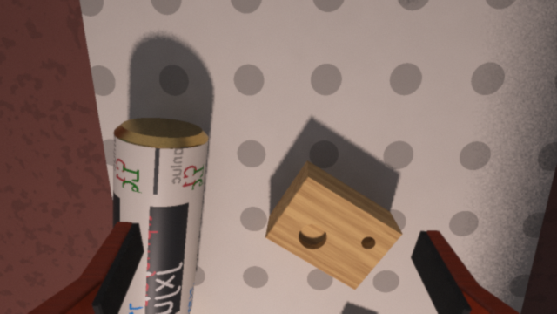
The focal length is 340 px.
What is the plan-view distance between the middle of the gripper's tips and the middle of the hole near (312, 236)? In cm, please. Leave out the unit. 4.5
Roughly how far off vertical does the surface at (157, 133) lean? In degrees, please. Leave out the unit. 2
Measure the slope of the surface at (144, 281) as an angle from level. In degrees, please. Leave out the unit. 8
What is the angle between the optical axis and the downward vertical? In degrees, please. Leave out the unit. 17
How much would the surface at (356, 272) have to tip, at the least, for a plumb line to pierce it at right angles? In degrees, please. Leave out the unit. 0
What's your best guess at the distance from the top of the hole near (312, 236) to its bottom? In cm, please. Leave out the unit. 0.6
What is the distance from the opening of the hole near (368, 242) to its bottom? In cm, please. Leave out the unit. 0.7
